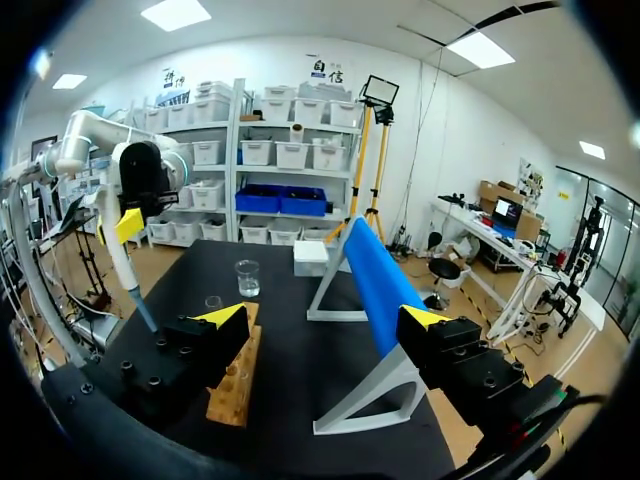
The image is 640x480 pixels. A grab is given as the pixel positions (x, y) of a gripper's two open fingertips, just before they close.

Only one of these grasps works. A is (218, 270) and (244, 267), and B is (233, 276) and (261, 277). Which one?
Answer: B

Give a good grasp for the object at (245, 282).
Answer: [[232, 276], [262, 274]]

